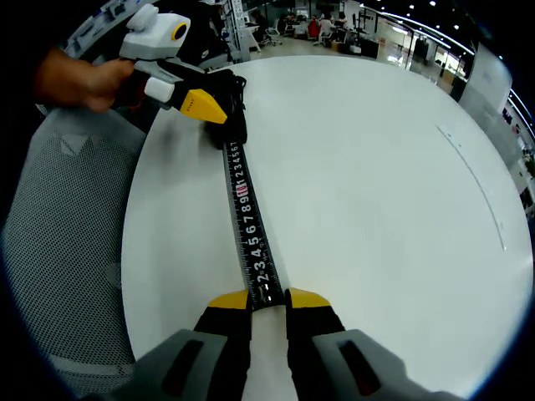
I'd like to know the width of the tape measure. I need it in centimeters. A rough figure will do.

About 2 cm

